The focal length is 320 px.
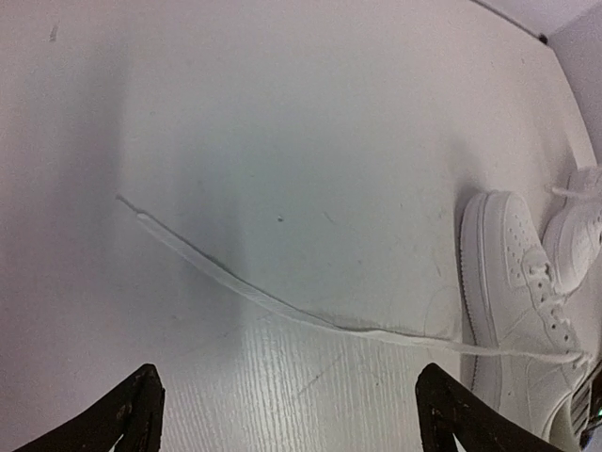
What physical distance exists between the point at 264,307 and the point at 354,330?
2.84 inches

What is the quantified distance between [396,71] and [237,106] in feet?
0.593

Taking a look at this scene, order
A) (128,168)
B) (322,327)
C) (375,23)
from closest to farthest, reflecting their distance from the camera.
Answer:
1. (128,168)
2. (322,327)
3. (375,23)

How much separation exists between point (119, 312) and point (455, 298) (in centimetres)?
27.9

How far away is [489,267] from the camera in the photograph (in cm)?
24.5

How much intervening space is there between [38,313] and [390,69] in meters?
0.378

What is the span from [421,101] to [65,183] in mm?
335

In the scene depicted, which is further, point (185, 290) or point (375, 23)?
point (375, 23)

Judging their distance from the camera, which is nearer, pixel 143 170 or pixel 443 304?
pixel 143 170

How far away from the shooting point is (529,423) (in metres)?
0.182

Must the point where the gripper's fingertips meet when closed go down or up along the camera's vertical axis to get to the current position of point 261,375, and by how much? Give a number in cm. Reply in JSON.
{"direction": "down", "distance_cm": 5.5}

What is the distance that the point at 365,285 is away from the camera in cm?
24.0

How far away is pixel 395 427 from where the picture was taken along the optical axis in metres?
0.225

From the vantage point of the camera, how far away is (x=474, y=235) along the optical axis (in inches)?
10.37

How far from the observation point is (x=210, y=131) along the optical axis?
226mm

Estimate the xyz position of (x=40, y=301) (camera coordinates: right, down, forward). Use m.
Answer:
(-0.169, 0.055, 0.164)

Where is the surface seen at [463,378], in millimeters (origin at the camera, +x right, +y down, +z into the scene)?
(166, 154, 256)

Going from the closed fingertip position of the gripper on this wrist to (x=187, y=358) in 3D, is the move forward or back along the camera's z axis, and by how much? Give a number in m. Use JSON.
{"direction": "forward", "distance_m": 0.096}

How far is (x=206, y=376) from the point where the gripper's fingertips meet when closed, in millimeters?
125

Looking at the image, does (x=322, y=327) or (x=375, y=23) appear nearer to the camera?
(x=322, y=327)

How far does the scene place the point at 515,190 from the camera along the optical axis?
33.5cm

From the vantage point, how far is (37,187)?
0.579 feet

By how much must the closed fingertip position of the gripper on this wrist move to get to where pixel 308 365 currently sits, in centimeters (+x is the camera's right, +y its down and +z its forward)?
(1.0, 5.3, 12.0)

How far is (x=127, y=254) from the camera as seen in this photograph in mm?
191

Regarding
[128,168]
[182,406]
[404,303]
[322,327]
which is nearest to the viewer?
[182,406]

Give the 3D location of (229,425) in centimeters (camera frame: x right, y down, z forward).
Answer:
(-4.4, 14.1, 18.7)

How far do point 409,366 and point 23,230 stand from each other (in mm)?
317
